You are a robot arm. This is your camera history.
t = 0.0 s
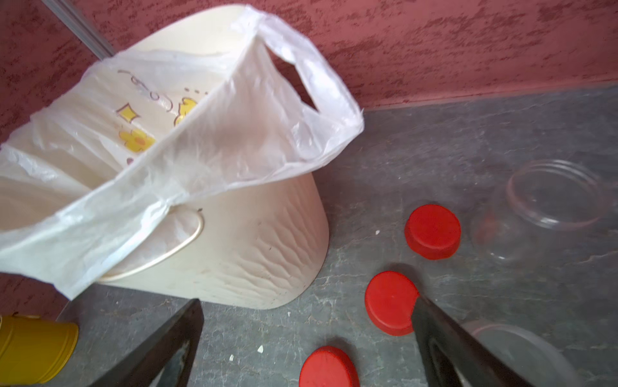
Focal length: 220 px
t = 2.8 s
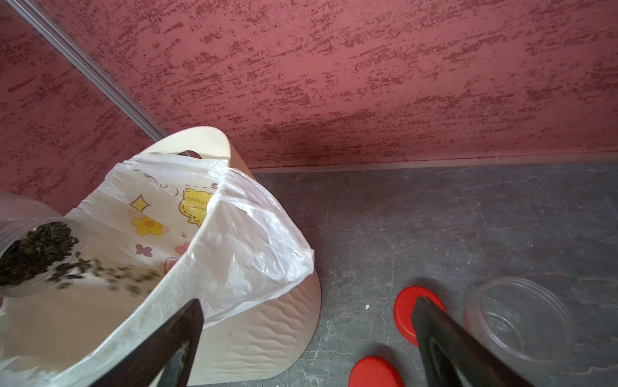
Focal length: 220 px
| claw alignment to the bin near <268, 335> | 4.4 centimetres to the left, 16.2 centimetres down |
